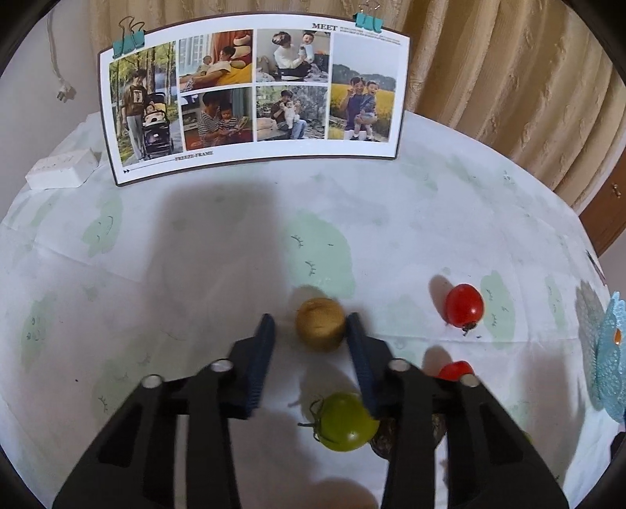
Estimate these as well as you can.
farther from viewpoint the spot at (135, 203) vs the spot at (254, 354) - the spot at (135, 203)
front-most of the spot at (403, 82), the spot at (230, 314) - the spot at (230, 314)
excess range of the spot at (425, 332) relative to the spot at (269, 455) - 4.6 cm
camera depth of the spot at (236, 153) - 19.5 cm
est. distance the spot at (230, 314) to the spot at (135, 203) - 13.9 cm
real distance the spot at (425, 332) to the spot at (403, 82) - 22.6 cm
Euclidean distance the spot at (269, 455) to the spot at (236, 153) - 22.5 cm
